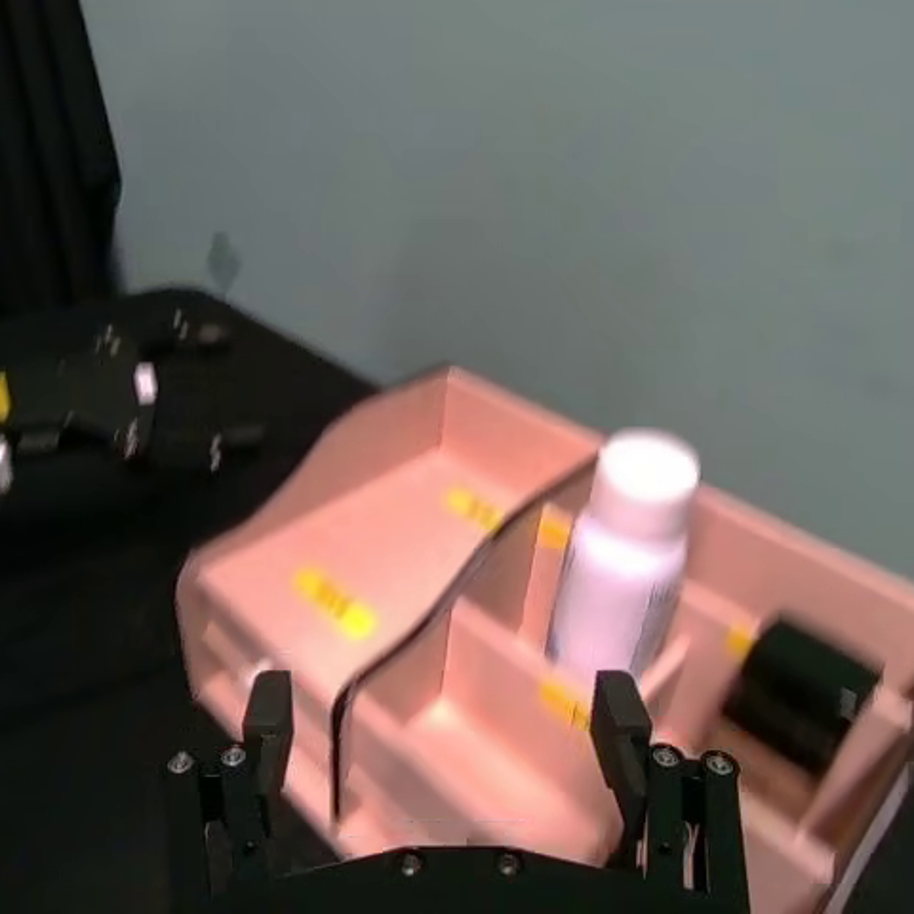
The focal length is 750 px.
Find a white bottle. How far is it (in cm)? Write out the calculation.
Pixel: (623, 572)
Edges: (570, 545), (683, 573)
Apparent size = sqrt((683 - 570)^2 + (573 - 545)^2) = 116 px
Physical size: about 4.1 cm
Distance from the camera = focal length * physical size / apparent size = 750 * 4.1 / 116 = 26.5 cm
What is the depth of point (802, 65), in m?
0.377
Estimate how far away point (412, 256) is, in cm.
62.5
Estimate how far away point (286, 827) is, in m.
0.338
